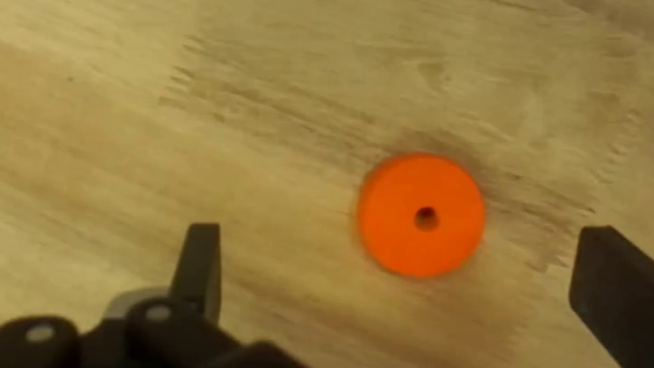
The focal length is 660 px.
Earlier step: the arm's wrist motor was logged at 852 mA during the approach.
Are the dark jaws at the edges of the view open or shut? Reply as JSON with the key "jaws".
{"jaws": "open"}

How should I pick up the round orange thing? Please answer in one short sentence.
Hold it gently by opposite sides of its rim and lift it straight up.

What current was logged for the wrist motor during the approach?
852 mA

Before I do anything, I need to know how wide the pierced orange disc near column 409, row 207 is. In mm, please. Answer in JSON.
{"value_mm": 38}

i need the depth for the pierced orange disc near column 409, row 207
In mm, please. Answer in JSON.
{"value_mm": 192}

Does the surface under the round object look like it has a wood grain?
Yes, it does.

